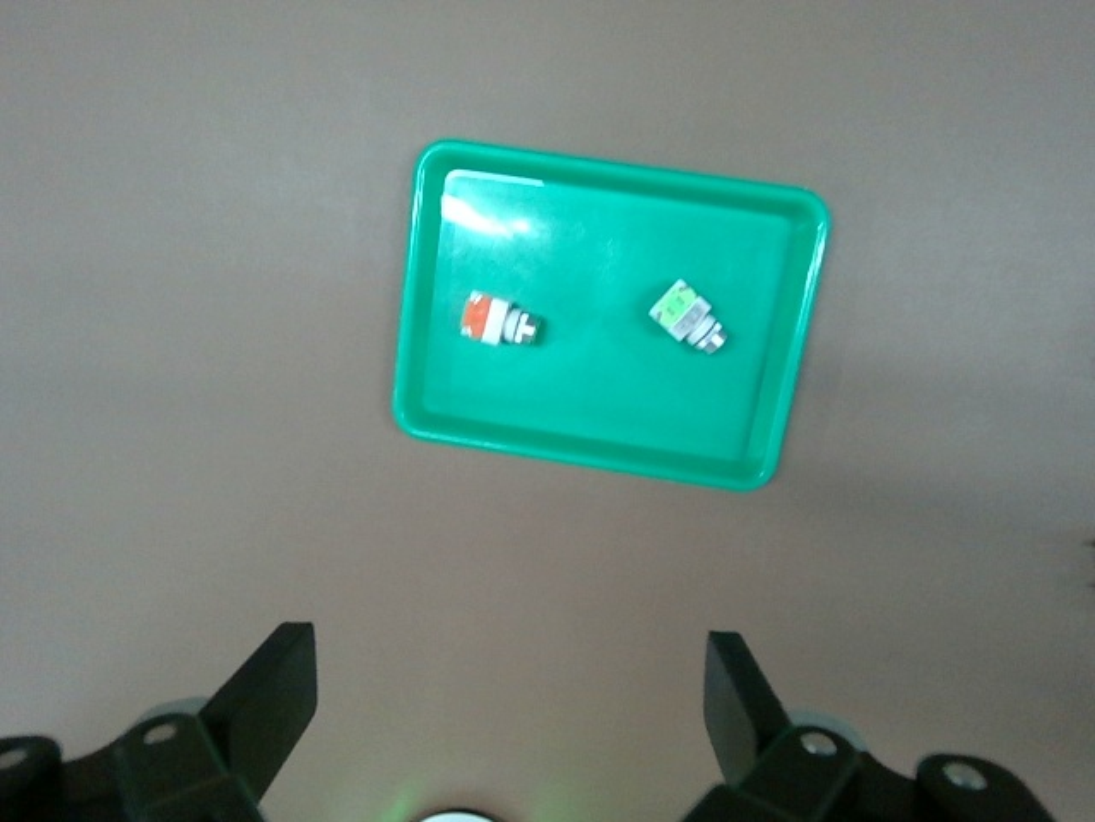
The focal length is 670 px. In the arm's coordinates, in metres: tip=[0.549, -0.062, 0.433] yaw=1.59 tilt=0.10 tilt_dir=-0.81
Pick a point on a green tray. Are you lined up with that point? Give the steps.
Green tray: pixel (599, 430)
Going straight down, the gripper lands at: (578, 411)
Error right in the image ≈ 0.019 m
Error up in the image ≈ -0.018 m
Image right, in the arm's axes = (cos(yaw), sin(yaw)) = (cos(1.59), sin(1.59)) = (-0.019, 1.000)
Image up, in the arm's axes = (-sin(yaw), cos(yaw)) = (-1.000, -0.019)
Move = error right × image right + error up × image up = 0.019 × (-0.019, 1.000) + (-0.018) × (-1.000, -0.019) = (0.018, 0.019) m
Goal = tip + move = (0.549, -0.062) + (0.018, 0.019) = (0.567, -0.043) m
Distance to move = √(0.018² + 0.019²) = 0.026 m
Lined up (within 0.02 m)? 0.026 ≥ 0.02, so no
